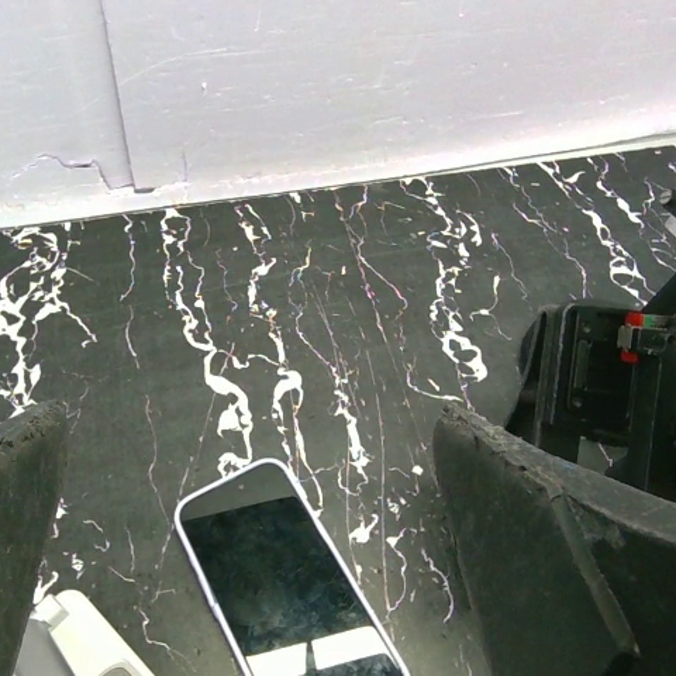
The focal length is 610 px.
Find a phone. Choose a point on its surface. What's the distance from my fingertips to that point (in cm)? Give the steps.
Where the fingertips would meet: at (249, 416), depth ≈ 14.9 cm
Phone: at (302, 627), depth ≈ 32.4 cm
Forward = object depth − fingertip depth = 32.4 − 14.9 = 17.5 cm
Right of the fingertips ≈ 2.5 cm
Down from the fingertips ≈ 13.4 cm
Total distance = √(forward² + right² + down²) = √(17.5² + 2.5² + 13.4²) = 22.2 cm
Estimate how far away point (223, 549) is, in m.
0.347
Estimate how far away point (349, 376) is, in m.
0.422
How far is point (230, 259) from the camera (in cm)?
47.7
